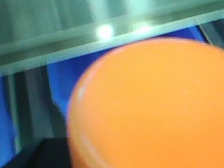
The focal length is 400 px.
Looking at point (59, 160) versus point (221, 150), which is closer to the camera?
point (221, 150)

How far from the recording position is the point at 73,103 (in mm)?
92

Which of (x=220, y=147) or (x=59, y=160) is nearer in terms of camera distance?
(x=220, y=147)

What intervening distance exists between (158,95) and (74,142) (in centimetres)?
2.0

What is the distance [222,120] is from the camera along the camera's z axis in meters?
0.085

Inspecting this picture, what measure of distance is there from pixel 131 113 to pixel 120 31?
1.213ft

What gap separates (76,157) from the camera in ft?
0.283

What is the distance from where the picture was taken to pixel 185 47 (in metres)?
0.098

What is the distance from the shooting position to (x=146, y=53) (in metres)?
0.097

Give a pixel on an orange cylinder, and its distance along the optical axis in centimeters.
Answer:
[175,122], 8.5 centimeters

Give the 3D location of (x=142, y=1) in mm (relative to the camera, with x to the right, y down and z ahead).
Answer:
(33, -90, 437)

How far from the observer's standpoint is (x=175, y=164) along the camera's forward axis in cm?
8.0

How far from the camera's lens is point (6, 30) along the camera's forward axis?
1.384ft

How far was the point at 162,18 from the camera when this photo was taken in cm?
45.8

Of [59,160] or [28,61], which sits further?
[28,61]

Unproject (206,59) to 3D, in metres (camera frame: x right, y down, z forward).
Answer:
(0.022, -0.006, 0.095)

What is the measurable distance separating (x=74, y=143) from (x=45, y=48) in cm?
37.1
